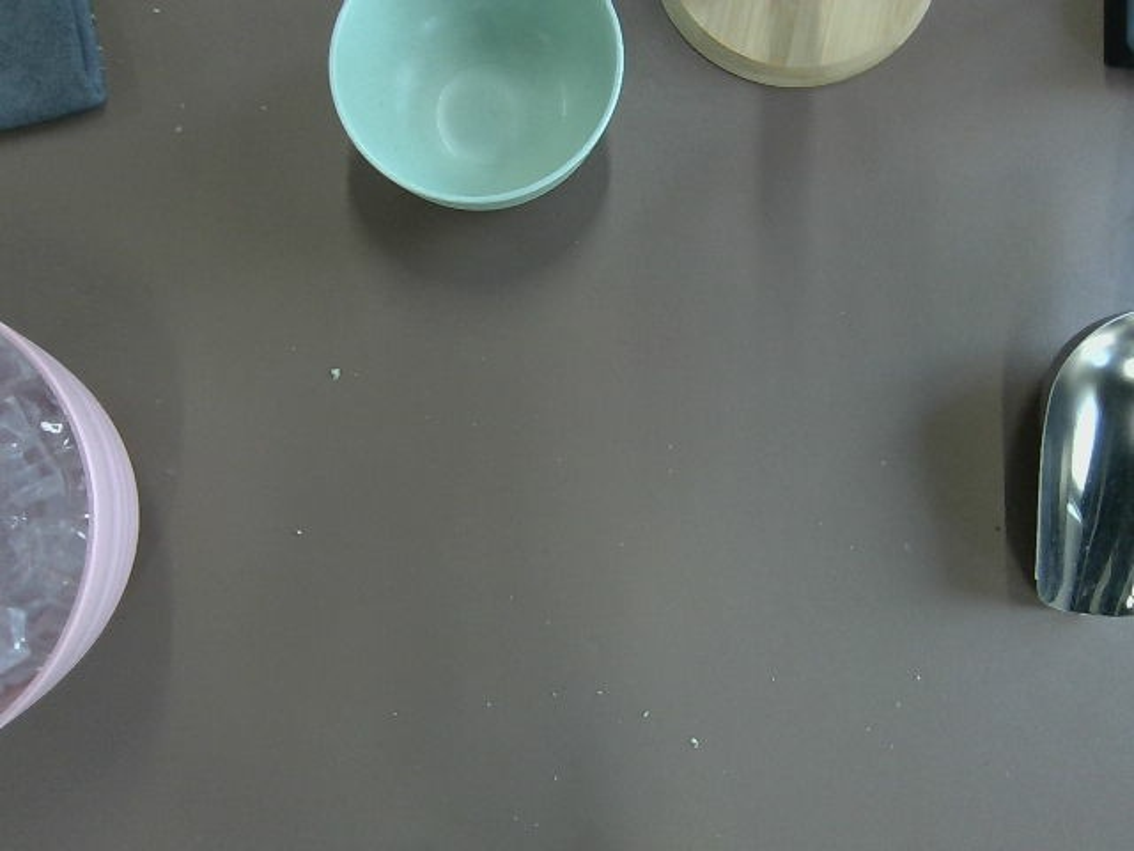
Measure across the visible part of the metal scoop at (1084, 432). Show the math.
Physical size: about 13.2 cm
Endpoints: (1084, 335), (1084, 612)
Apparent size = 612 - 335 = 277 px
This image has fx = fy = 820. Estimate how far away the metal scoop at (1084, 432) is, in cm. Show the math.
Depth = focal length * physical size / apparent size = 820 * 13.2 / 277 = 39.1 cm
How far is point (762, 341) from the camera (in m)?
0.41
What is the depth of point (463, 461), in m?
0.41
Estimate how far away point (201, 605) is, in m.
0.41
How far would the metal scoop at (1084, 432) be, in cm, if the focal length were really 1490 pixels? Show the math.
Depth = focal length * physical size / apparent size = 1490 * 13.2 / 277 = 71.0 cm
